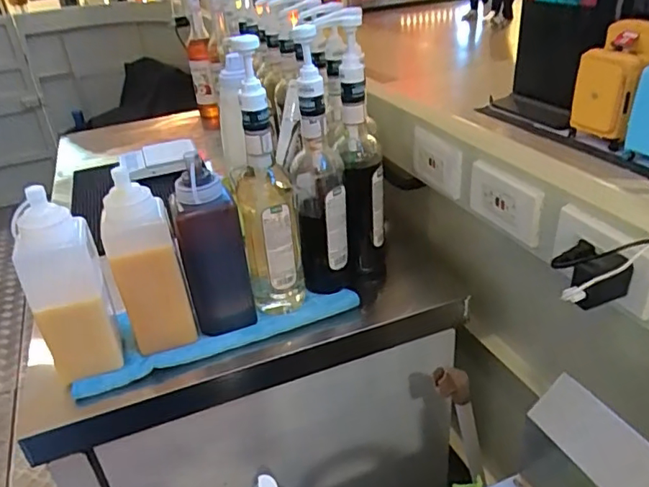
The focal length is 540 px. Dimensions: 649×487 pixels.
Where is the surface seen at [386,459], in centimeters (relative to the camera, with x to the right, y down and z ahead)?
(10.4, 36.1, 90.9)

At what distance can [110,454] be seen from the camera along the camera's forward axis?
27.13 inches

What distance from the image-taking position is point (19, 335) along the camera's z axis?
2.09 m

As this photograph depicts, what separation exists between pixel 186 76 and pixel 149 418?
1.83 m

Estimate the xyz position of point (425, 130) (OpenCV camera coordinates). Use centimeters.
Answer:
(14.8, -16.6, 79.6)

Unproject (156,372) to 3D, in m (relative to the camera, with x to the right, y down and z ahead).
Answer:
(-0.214, 0.165, 0.693)

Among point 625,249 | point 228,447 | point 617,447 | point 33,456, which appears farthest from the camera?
point 228,447

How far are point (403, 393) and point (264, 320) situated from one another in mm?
254

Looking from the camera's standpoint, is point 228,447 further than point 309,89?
Yes

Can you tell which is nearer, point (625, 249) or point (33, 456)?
point (625, 249)

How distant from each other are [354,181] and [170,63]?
1.91 meters

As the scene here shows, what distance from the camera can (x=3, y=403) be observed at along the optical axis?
1.80 m

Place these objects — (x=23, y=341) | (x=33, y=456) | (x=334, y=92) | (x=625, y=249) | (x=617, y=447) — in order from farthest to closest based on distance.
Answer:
1. (x=23, y=341)
2. (x=334, y=92)
3. (x=33, y=456)
4. (x=625, y=249)
5. (x=617, y=447)

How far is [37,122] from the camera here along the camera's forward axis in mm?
2589

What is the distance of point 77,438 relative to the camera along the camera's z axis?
657mm

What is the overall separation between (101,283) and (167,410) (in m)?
0.18

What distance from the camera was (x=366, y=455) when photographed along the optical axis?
88.5cm

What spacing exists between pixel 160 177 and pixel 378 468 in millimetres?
778

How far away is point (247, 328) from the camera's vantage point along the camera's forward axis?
0.75 m

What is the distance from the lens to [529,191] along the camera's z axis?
0.63m

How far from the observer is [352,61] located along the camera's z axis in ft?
2.29

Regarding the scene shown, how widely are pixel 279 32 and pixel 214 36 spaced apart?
0.52 m
